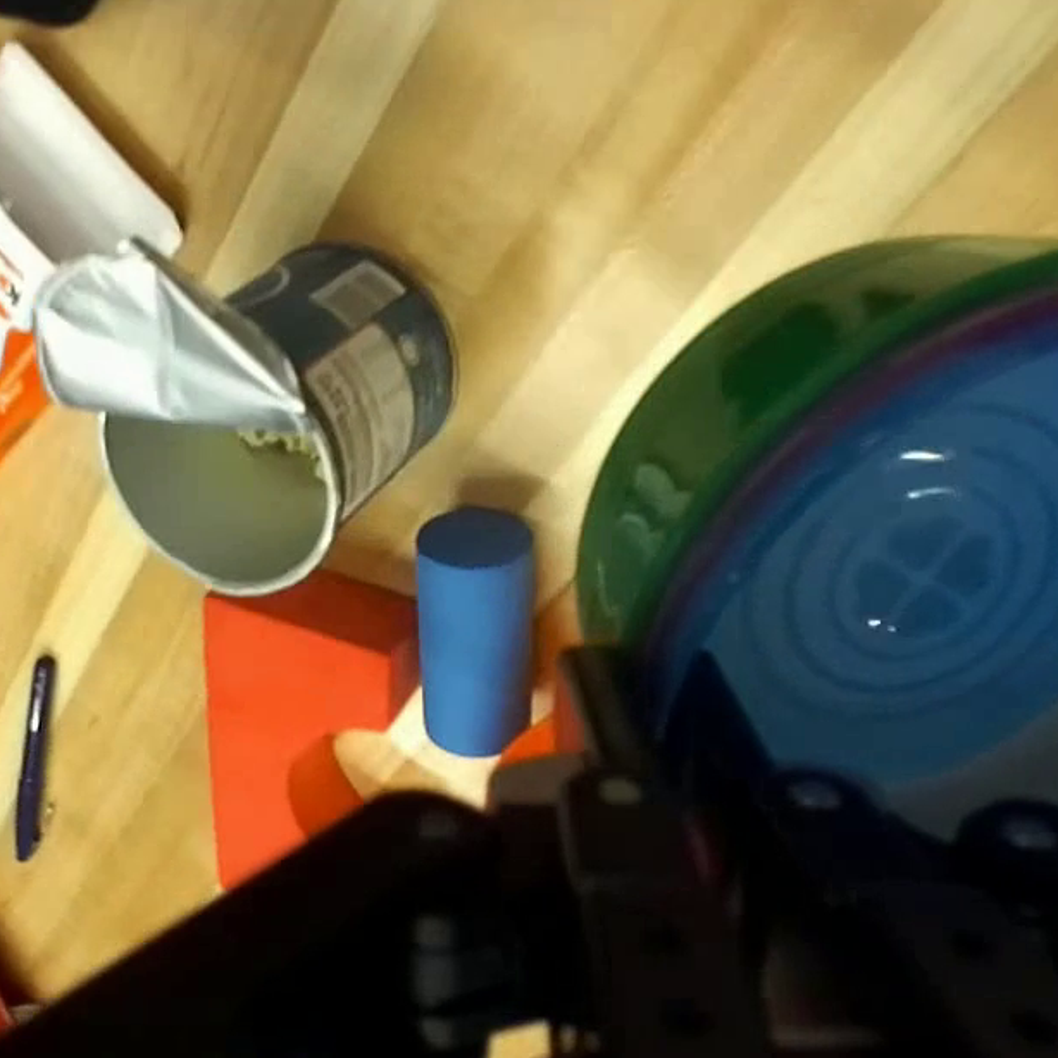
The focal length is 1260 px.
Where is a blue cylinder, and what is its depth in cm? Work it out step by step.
Pixel: (476, 540)
Opposite edges: (475, 507), (475, 755)
Size in pixels = 755 − 507 = 248 px
Actual size ≈ 8.4 cm
Distance = focal length × actual size ÷ size in pixels = 1260 × 8.4 ÷ 248 = 42.7 cm
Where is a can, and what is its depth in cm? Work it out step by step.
Pixel: (238, 497)
Opposite edges: (157, 545), (419, 287)
Size in pixels = √((419 − 157)² + (545 − 287)²) = 368 px
Actual size ≈ 11.2 cm
Distance = focal length × actual size ÷ size in pixels = 1260 × 11.2 ÷ 368 = 38.3 cm
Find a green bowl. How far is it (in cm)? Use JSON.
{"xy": [843, 311], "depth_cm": 16.0}
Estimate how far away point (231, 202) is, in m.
0.408
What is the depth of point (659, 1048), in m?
0.084
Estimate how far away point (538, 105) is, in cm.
35.1
